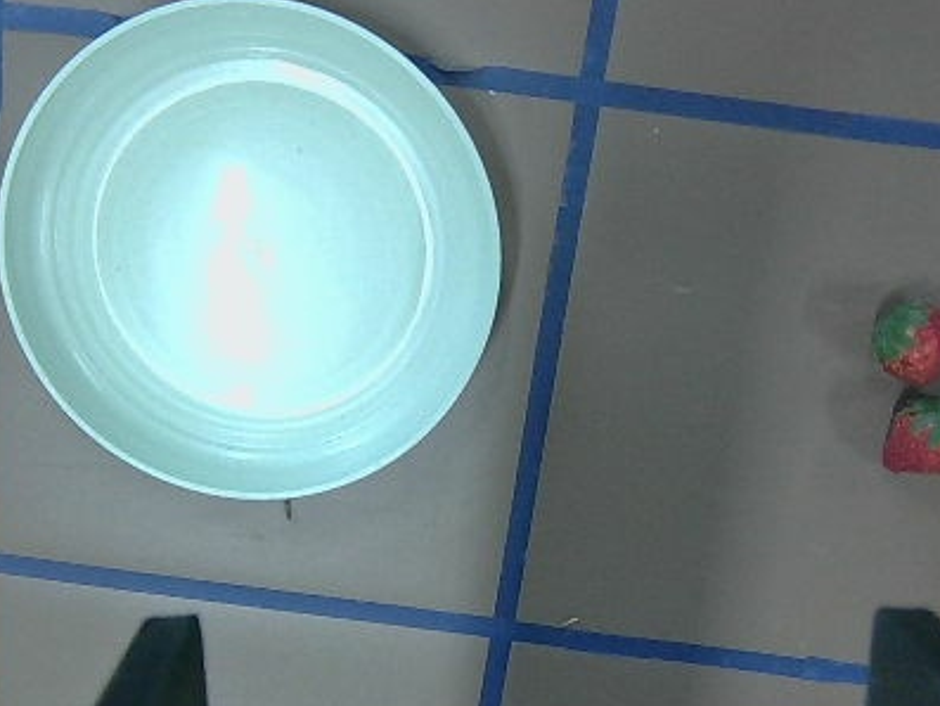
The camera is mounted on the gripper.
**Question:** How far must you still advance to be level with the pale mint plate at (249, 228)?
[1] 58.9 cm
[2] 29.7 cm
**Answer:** [2]

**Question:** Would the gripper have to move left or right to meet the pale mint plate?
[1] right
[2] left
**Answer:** [2]

